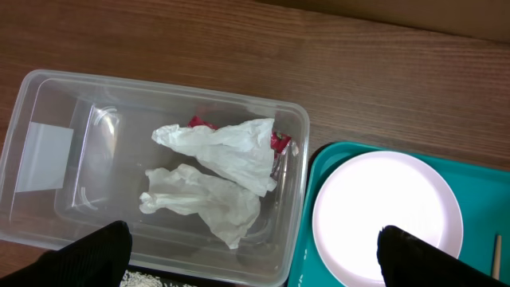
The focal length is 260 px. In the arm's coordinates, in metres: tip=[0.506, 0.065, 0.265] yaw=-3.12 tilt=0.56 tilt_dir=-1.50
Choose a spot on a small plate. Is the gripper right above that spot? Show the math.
Small plate: pixel (385, 190)
Where the gripper would land: (260, 191)
Gap right in the picture ≈ 0.167 m
Gap up in the picture ≈ -0.001 m
Picture right, in the arm's axes = (cos(yaw), sin(yaw)) = (cos(-3.12), sin(-3.12)) = (-1.000, -0.022)
Picture up, in the arm's axes = (-sin(yaw), cos(yaw)) = (0.022, -1.000)
Move = gap right × picture right + gap up × picture up = 0.167 × (-1.000, -0.022) + (-0.001) × (0.022, -1.000) = (-0.167, -0.003) m
Target = tip + move = (0.506, 0.065) + (-0.167, -0.003) = (0.339, 0.062) m
Distance to move = √((-0.167)² + (-0.003)²) = 0.167 m
Lined up (within 0.02 m)? 0.167 ≥ 0.02, so no
